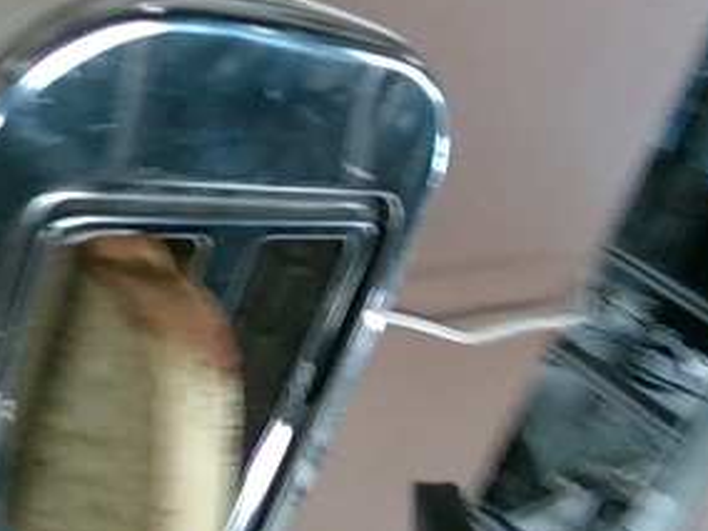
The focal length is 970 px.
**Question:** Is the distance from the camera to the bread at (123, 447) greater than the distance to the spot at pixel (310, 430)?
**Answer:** no

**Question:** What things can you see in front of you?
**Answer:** I can see a shiny toaster, a slice of bread, a thin white cord or strip, a pinkish-beige surface and some blurry dark and grey shapes.

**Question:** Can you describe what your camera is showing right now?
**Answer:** I'm looking closely at a shiny metal appliance with two slots, and a slice of bread is sticking out of one of them. A thin white cord or strip runs from its side across a pinkish-beige surface. On the right there is a blurry, dark and grey area that's hard to make out.

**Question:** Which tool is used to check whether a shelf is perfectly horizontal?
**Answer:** A spirit level.

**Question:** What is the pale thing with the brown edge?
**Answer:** A slice of bread.

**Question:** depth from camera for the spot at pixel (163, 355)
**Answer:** 20.8 centimeters

